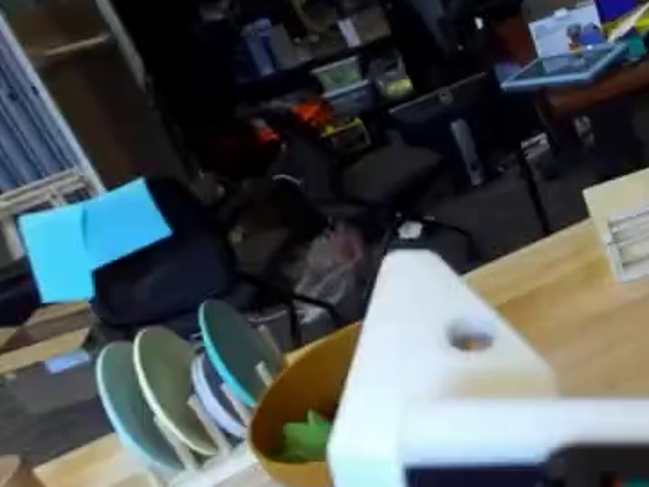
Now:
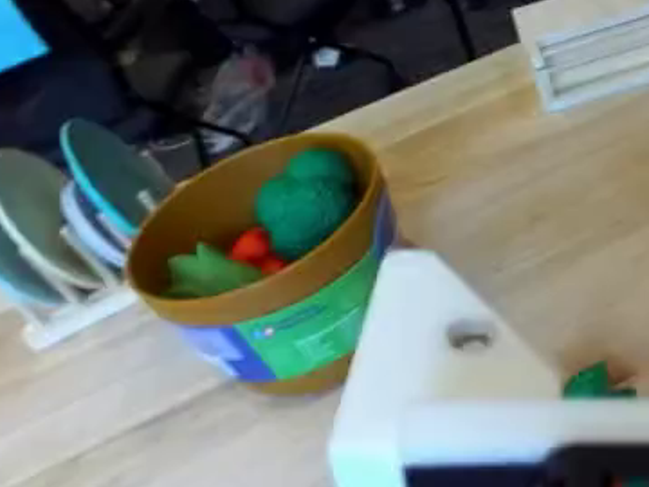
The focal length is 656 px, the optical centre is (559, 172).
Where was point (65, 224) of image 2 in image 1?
[193, 394]
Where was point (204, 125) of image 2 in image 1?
[297, 297]
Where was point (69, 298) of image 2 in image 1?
[187, 465]
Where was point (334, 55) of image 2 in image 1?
[417, 227]
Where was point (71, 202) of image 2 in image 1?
[199, 374]
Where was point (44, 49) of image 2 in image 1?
[168, 231]
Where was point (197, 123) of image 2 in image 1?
[291, 295]
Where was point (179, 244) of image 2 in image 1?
[293, 412]
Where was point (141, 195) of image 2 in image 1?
[258, 367]
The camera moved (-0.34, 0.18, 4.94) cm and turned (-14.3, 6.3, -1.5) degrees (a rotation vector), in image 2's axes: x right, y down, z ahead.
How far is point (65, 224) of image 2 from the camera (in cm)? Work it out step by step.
Same point in image 1: (193, 394)
Lens distortion: small
Corrected for the turn = (193, 394) rotated by (14.3, -6.3, 1.5) degrees = (110, 221)
Shift in x = 110 - 65 = 45 px
Pixels from centre = 110 - 559 = -449 px
Depth = (focal length * move right - pixels from centre * move ahead) / shift = (656 * (-0.34) - (-449) * 4.94) / 45 = (-223.04 - (-2218.06)) / 45 = 1995.02 / 45 = 44.3 cm
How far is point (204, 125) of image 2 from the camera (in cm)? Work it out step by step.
Same point in image 1: (297, 297)
Lens distortion: small
Corrected for the turn = (297, 297) rotated by (14.3, -6.3, 1.5) degrees = (213, 126)
Shift in x = 213 - 204 = 9 px, too small to triangulate
Depth ~ 208.3 cm
